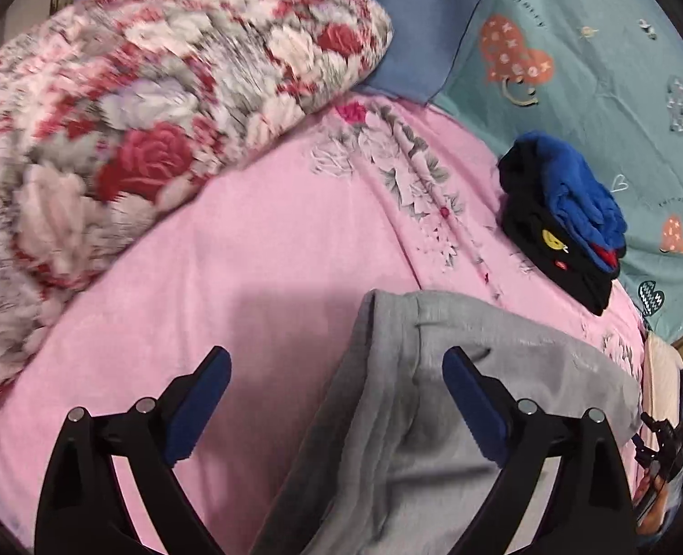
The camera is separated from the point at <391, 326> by 7.4 inches.
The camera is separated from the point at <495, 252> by 12.3 inches.
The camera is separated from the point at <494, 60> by 13.0 inches.
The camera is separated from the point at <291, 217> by 9.5 inches.
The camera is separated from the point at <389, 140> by 13.5 inches.
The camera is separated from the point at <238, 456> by 5.4 inches.
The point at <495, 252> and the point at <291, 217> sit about 9.8 inches from each other.
